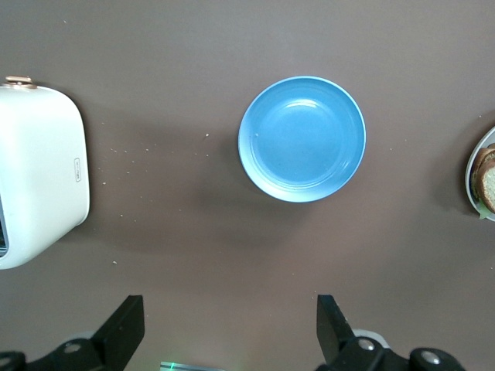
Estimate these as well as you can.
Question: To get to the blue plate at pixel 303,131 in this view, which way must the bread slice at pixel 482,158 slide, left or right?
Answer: Left.

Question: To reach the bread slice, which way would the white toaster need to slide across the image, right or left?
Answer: Right.

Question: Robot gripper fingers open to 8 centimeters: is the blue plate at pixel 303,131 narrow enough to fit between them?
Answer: No.

